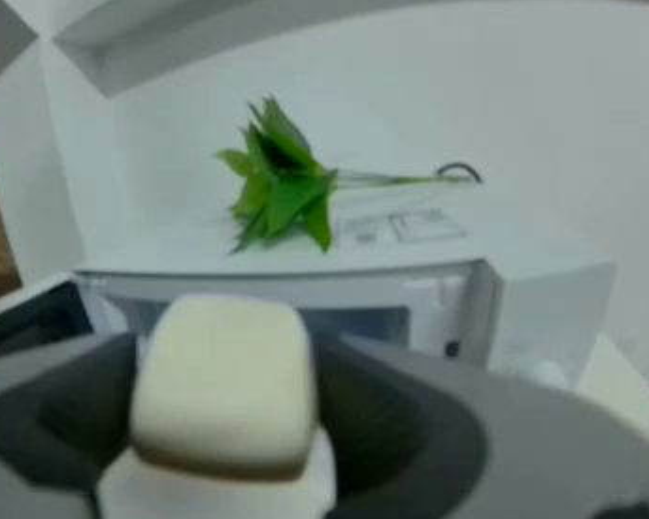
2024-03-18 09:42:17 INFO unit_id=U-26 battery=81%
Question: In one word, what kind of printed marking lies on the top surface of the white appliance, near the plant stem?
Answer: Label

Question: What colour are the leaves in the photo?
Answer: Green.

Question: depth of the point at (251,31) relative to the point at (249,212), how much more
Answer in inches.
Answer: 8.8 inches

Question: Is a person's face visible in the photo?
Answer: No, none is visible.

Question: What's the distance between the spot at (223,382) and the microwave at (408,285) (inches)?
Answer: 5.3 inches

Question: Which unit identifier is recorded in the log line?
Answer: The recorded unit identifier is U-26.

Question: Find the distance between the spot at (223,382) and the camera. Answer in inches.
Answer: 3.0 inches

